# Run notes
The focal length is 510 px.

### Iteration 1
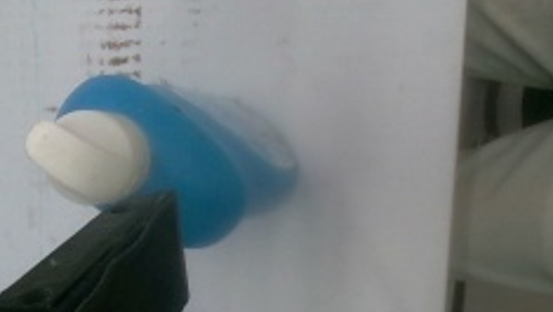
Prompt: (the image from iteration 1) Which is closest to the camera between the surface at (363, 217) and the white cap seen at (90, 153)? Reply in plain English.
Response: In the comparison between the surface at (363, 217) and the white cap seen at (90, 153), the closer to the camera is the white cap seen at (90, 153).

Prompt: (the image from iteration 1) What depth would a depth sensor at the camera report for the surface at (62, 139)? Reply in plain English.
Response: Seen from the camera, the surface at (62, 139) lies at a depth of 177 mm.


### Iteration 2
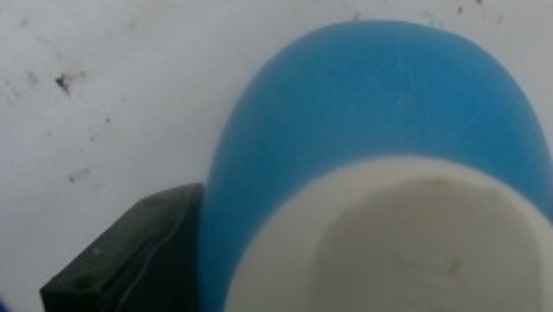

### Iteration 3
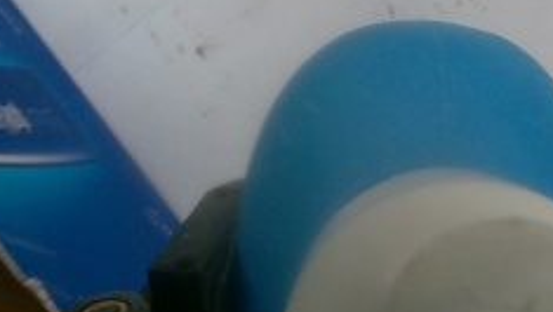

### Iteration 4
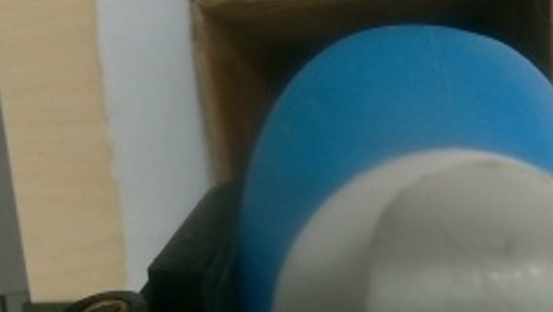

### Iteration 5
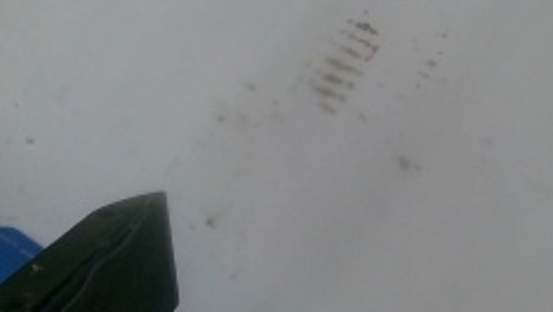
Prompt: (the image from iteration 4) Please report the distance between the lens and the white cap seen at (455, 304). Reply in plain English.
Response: The range from the camera to the white cap seen at (455, 304) is 56 mm.

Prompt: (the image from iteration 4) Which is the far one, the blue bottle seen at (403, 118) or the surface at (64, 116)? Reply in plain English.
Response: Comparing the blue bottle seen at (403, 118) with the surface at (64, 116), the object at greater depth is the surface at (64, 116).

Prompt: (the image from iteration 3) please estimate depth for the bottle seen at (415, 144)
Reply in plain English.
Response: The distance from the camera to the bottle seen at (415, 144) comes out to 72 mm.

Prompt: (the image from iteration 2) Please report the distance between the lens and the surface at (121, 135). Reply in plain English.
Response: The depth at the surface at (121, 135) is 240 mm.

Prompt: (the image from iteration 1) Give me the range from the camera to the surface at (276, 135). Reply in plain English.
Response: From the lens, the surface at (276, 135) is about 363 mm away.

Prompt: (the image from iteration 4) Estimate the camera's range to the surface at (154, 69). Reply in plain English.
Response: Judging by eye, the surface at (154, 69) is 336 mm from the camera.

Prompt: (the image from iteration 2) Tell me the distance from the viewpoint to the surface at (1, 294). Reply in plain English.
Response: The distance from the camera to the surface at (1, 294) comes out to 250 mm.

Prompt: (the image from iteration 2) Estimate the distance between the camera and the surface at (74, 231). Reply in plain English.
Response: The camera sees the surface at (74, 231) at a depth of 244 mm.

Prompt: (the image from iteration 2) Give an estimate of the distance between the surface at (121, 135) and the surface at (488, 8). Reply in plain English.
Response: The surface at (121, 135) and the surface at (488, 8) are 173 mm apart.

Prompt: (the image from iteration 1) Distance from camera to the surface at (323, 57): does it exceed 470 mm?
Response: no

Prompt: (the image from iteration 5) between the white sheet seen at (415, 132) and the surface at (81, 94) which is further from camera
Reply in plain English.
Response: Depth comparison of the white sheet seen at (415, 132) and the surface at (81, 94): the farther is the surface at (81, 94).

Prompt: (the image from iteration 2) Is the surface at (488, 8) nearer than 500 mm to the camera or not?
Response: yes

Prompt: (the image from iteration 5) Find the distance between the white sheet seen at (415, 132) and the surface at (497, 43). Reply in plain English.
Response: From the white sheet seen at (415, 132) to the surface at (497, 43) it is 88 mm.

